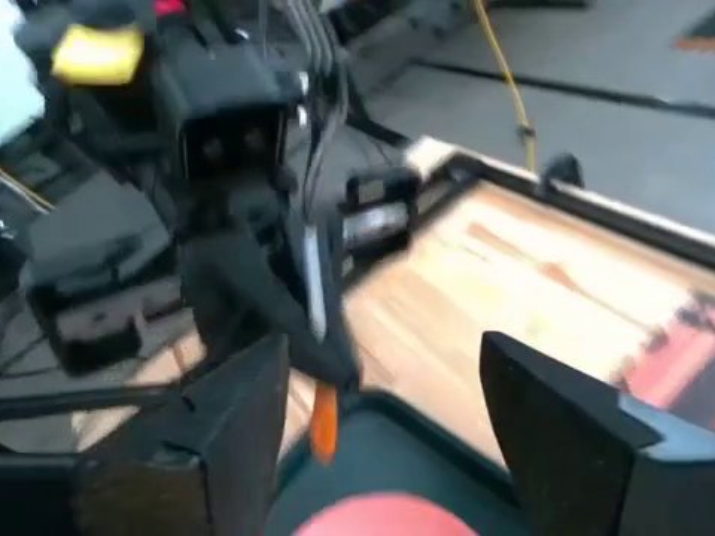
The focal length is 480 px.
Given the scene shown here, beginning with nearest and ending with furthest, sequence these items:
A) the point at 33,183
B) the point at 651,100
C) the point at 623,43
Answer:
the point at 651,100 → the point at 623,43 → the point at 33,183

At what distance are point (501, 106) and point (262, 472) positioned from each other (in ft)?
8.666

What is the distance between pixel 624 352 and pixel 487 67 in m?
2.686

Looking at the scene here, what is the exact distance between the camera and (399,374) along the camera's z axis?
56.8cm

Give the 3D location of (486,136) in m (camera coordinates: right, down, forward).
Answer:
(0.617, -0.632, 2.335)

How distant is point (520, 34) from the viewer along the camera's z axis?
9.574ft

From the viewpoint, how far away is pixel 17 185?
273.6 centimetres

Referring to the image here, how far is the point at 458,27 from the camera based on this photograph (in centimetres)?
338.7

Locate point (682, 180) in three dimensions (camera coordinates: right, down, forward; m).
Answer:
(1.117, -0.299, 1.678)

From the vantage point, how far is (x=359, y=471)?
0.502m

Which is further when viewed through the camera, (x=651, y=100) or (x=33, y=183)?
(x=33, y=183)

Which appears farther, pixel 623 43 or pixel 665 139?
pixel 623 43

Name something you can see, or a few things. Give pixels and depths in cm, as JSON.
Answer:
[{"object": "fork", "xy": [313, 283], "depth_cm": 19.0}]

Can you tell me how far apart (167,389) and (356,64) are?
3.521m

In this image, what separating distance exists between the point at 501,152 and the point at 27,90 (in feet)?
8.342

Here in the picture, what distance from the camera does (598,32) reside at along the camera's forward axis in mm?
2567

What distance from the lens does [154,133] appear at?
0.790 ft

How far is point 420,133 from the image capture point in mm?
2612
